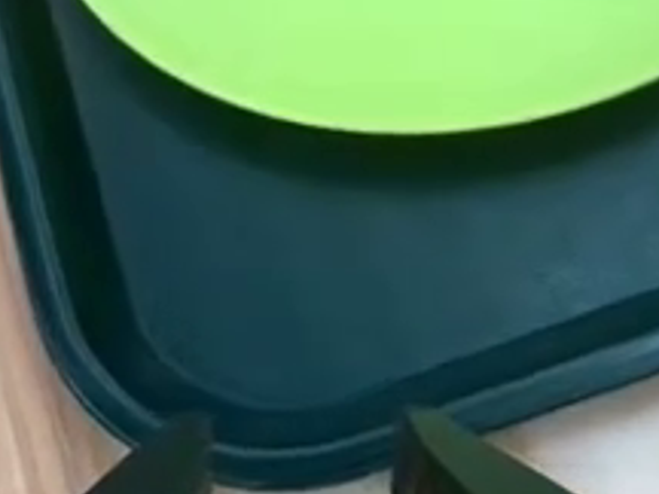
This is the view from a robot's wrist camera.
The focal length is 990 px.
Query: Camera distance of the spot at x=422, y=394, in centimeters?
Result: Looks like 24.3 centimeters.
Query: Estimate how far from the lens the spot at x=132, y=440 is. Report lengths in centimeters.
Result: Approximately 24.3 centimeters.
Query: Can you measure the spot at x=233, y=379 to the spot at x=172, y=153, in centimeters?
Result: Looks like 7.0 centimeters.
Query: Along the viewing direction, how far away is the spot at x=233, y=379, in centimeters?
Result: 25.6 centimeters or so.
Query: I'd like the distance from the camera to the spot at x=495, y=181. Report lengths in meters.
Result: That's 0.266 meters.
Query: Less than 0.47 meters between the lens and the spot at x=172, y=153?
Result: Yes.
